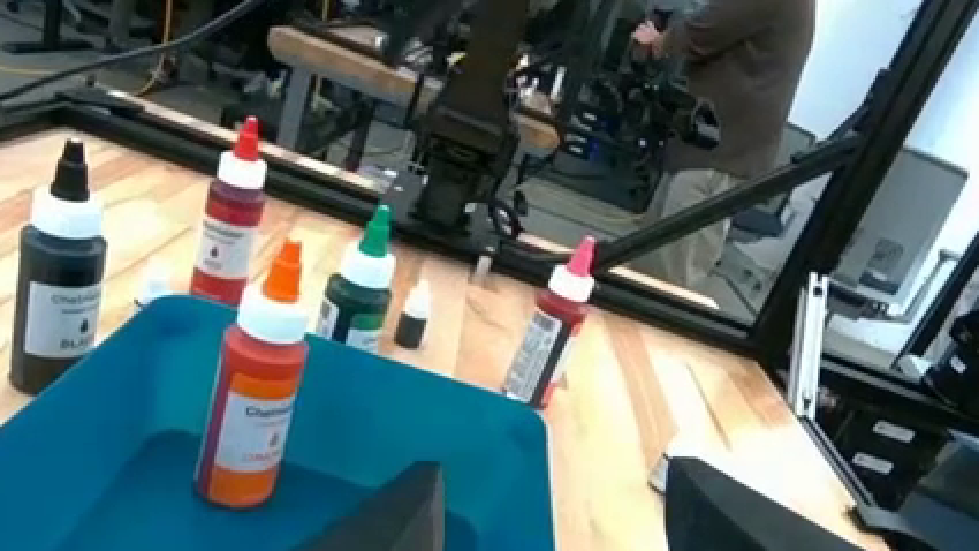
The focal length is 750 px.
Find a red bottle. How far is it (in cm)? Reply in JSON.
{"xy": [236, 197], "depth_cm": 44.3}
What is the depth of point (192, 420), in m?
0.361
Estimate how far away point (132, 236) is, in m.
0.537
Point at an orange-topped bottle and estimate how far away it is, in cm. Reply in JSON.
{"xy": [266, 351], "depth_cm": 29.6}
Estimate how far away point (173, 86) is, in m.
3.762
